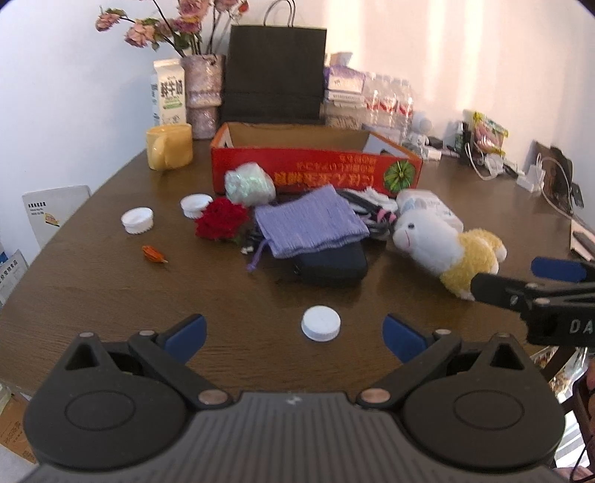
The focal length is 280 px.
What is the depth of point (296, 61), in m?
0.599
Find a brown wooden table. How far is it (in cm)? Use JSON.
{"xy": [112, 289], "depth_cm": 22.3}
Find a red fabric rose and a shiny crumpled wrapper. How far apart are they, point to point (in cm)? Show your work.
Red fabric rose: pixel (221, 219), depth ≈ 28.9 cm
Shiny crumpled wrapper: pixel (248, 183), depth ≈ 32.6 cm
Offset across the image ≈ 5.2 cm
Depth offset = 32.6 − 28.9 = 3.7 cm
Straight-line distance = √(offset across the image² + depth offset²) = √(5.2² + 3.7²) = 6.4 cm
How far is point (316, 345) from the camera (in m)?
0.201
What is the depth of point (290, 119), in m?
0.691
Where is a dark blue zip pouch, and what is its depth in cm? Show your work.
Location: (331, 262)
Edge pixels: (298, 277), (367, 261)
Size in pixels = √((367 − 298)² + (277 − 261)²) = 71 px
True size ≈ 6.5 cm
Distance = focal length × true size ÷ size in pixels = 280 × 6.5 ÷ 71 = 25.6 cm
